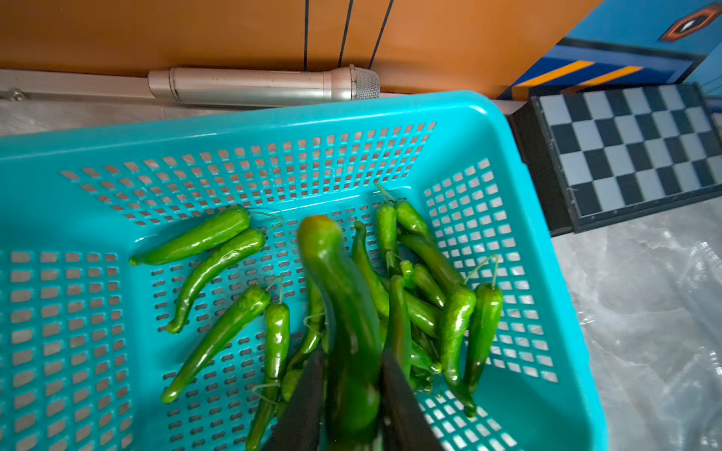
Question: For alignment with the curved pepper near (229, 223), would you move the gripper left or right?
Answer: left

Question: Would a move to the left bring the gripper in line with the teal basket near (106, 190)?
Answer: yes

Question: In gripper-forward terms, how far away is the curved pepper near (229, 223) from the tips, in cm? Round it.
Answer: 13 cm

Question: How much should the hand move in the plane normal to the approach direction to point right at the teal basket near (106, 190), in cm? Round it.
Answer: left 16 cm, then up 3 cm

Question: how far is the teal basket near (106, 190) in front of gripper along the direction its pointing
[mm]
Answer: 93 mm

